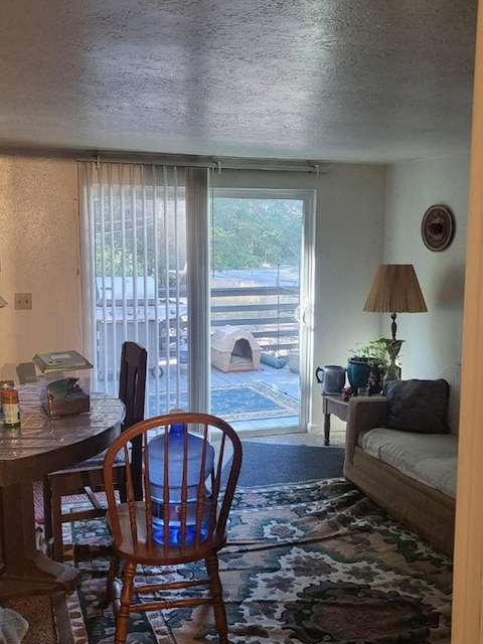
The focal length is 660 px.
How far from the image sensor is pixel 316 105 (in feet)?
10.1

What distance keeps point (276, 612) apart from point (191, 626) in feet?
1.18

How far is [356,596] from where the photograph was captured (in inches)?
112

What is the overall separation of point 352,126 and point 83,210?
1.94 meters

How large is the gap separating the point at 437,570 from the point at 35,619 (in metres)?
1.80

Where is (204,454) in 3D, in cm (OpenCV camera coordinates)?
(-13, 47, 234)

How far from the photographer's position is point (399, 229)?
208 inches

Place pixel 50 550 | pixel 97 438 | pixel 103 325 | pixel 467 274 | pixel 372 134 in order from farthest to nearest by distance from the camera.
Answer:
pixel 103 325 → pixel 372 134 → pixel 50 550 → pixel 97 438 → pixel 467 274

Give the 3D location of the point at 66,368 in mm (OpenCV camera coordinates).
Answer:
(-760, 204, 2848)

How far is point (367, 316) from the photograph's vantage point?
5553 millimetres

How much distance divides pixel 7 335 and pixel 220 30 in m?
3.05

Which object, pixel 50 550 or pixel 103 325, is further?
pixel 103 325

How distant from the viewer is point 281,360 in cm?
550

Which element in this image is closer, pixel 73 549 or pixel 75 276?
pixel 73 549

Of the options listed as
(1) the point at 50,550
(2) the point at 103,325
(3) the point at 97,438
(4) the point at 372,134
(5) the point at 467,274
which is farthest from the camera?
(2) the point at 103,325

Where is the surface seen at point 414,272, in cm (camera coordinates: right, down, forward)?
(120, -34, 462)

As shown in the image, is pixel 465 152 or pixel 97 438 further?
pixel 465 152

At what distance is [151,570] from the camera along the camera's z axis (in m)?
3.06

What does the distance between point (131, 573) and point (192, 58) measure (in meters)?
1.82

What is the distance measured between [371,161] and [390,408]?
2.15m

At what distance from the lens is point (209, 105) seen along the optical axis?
3.04 meters

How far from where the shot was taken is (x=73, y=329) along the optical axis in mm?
4605

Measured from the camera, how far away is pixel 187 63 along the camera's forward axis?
2362mm
